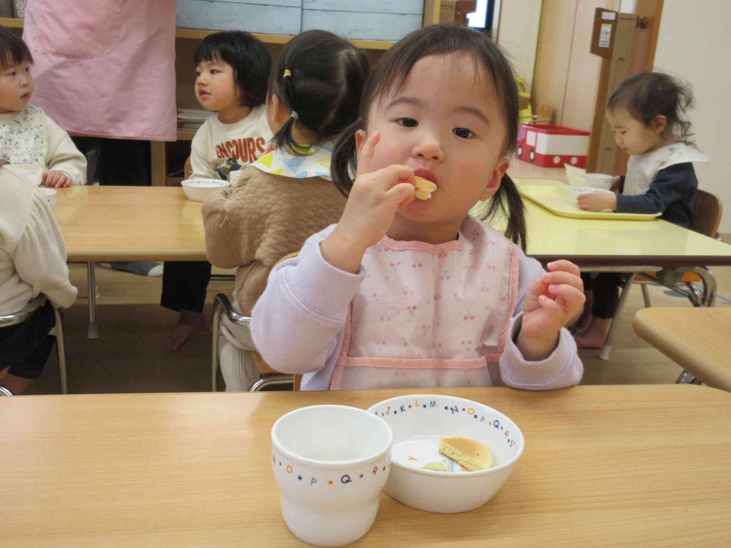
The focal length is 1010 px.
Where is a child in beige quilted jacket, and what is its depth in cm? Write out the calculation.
Location: (284, 177)
Edges: (226, 387), (334, 36)
Size in pixels = √((334 - 226)² + (387 - 36)²) = 367 px
Physical size ≈ 49.7 cm
Distance from the camera = focal length × physical size / size in pixels = 1010 × 49.7 / 367 = 136.8 cm
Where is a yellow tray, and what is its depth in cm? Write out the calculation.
Location: (570, 207)
Edges: (518, 188), (655, 218)
Size in pixels = √((655 - 518)² + (218 - 188)²) = 140 px
Physical size ≈ 26.1 cm
Distance from the camera = focal length × physical size / size in pixels = 1010 × 26.1 / 140 = 188.3 cm
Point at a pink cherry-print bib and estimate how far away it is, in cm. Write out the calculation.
Location: (430, 312)
Edges: (331, 386), (517, 249)
Size in pixels = √((517 - 331)² + (386 - 249)²) = 231 px
Physical size ≈ 24.2 cm
Distance from the camera = focal length × physical size / size in pixels = 1010 × 24.2 / 231 = 105.8 cm
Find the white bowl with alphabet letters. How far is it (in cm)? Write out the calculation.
Location: (442, 470)
Edges: (368, 410), (514, 464)
Size in pixels = √((514 - 368)² + (464 - 410)²) = 156 px
Physical size ≈ 13.4 cm
Distance from the camera = focal length × physical size / size in pixels = 1010 × 13.4 / 156 = 86.8 cm
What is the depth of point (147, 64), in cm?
223.9
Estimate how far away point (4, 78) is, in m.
1.894
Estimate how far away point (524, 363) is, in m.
0.983
